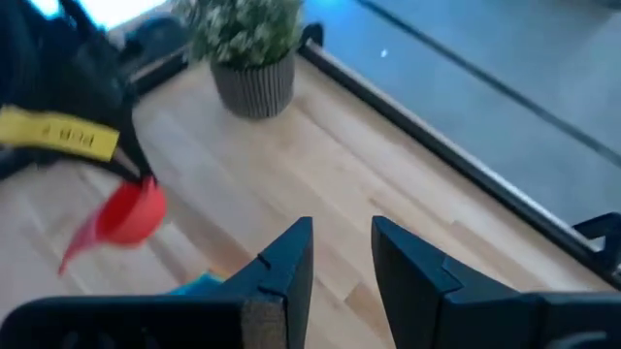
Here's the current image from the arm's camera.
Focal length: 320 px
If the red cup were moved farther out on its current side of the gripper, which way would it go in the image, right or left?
left

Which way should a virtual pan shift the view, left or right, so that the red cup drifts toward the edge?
right

